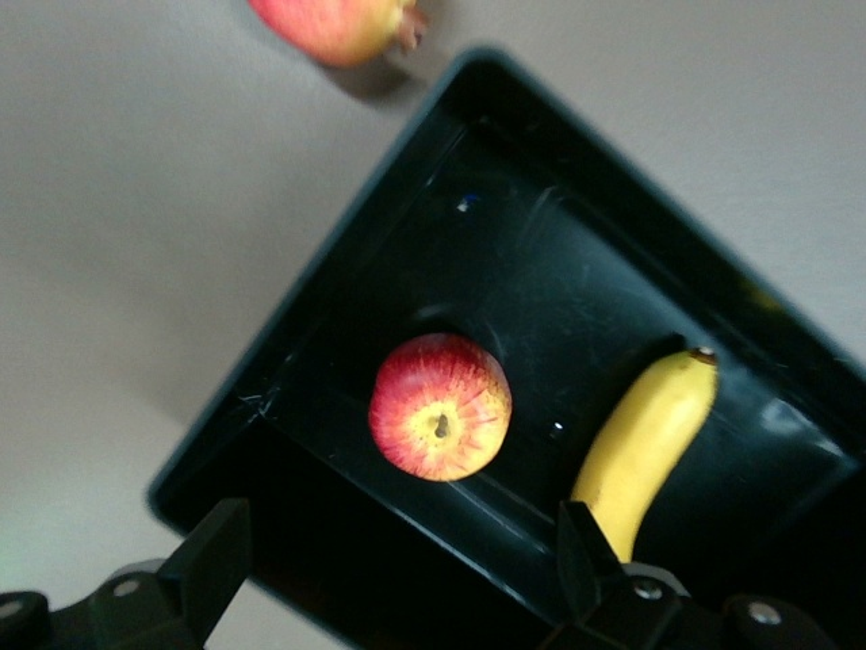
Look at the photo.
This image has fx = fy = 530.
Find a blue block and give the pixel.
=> I don't see the blue block anywhere in the frame.
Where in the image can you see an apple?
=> 440,408
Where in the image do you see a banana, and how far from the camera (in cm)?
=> 648,436, 27cm
